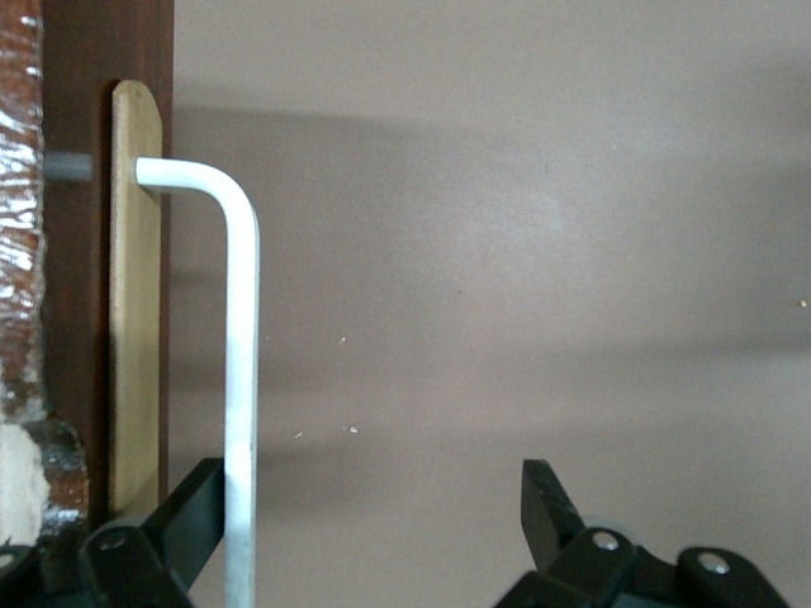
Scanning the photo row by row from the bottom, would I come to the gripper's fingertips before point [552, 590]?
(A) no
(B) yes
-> A
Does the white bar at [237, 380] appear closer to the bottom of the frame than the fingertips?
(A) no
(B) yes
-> A
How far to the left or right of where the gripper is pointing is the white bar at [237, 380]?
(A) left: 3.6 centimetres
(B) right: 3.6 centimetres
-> A
